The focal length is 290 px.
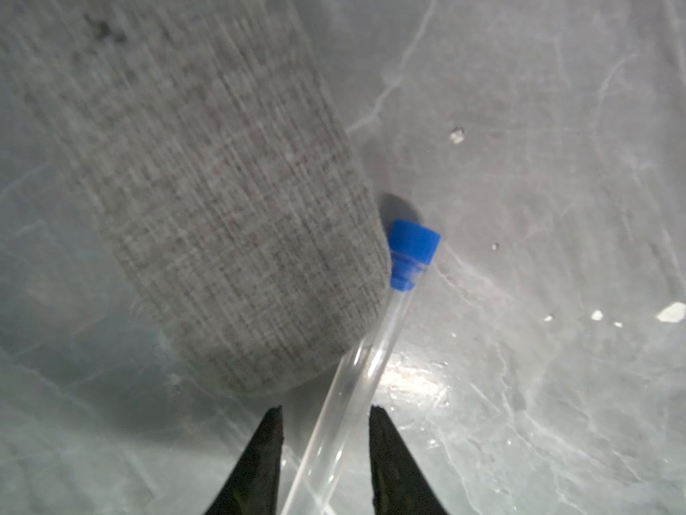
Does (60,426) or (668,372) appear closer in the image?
(60,426)

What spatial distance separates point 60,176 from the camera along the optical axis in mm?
83

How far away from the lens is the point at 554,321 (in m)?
0.12

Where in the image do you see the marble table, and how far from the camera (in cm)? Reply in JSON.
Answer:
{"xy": [599, 222], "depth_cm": 11.6}

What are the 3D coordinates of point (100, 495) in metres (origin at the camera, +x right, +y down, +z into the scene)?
(-0.090, 0.083, 0.102)

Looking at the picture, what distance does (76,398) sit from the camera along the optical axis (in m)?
0.10

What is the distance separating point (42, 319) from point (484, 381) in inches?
6.30

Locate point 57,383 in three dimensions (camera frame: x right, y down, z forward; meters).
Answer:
(-0.097, 0.040, 0.094)

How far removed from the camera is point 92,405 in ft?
0.32

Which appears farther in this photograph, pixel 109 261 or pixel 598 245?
pixel 598 245

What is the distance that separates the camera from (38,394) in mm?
93

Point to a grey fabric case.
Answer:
(221, 200)

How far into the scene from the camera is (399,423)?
0.12 m

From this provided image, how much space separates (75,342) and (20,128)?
63 millimetres

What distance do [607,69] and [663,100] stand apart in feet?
0.09

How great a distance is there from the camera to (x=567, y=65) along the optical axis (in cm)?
10.5

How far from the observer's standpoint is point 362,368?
0.11 m

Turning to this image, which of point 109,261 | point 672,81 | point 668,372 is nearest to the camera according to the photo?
point 109,261

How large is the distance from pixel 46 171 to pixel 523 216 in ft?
0.52
